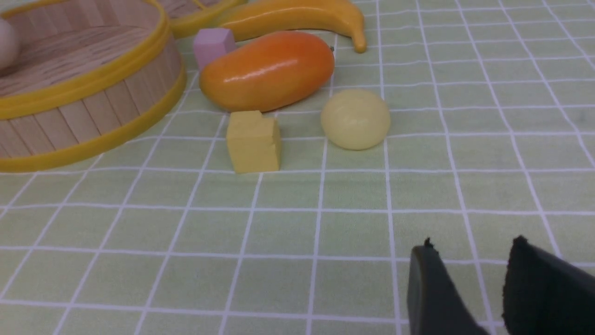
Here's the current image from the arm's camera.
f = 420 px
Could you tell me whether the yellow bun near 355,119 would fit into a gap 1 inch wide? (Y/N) N
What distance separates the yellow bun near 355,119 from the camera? Depth: 320 millimeters.
